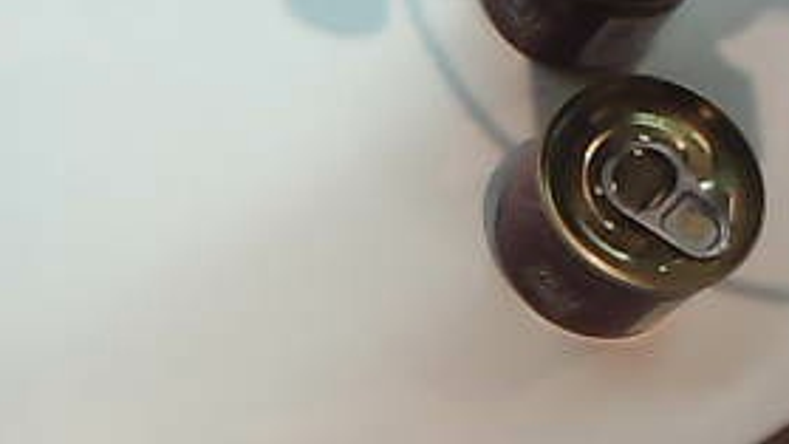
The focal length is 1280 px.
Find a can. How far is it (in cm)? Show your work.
Pixel: (626, 207)
Opposite edges: (528, 302), (723, 117)
Size in the image = sqrt((723 - 528)^2 + (302 - 117)^2) = 269 px
Physical size ≈ 6.2 cm
Depth = focal length * physical size / size in the image = 1280 * 6.2 / 269 = 29.5 cm
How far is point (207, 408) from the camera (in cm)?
29.2
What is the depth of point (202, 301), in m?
0.302
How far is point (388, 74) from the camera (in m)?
0.334
